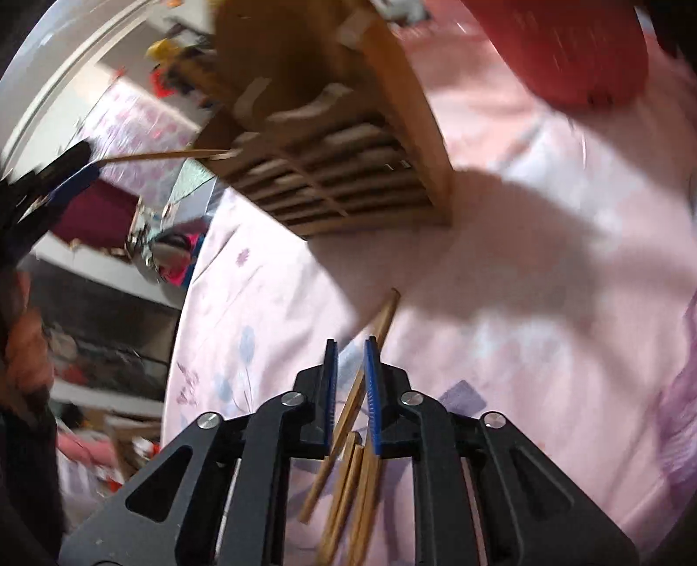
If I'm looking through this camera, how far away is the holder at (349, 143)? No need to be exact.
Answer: 5 inches.
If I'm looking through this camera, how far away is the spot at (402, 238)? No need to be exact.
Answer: 7 inches.
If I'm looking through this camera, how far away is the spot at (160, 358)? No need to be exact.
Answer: 80 inches.
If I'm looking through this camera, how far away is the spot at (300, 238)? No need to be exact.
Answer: 10 inches.
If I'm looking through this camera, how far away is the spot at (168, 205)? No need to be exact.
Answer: 67 inches.
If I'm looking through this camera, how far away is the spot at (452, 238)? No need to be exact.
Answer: 6 inches.
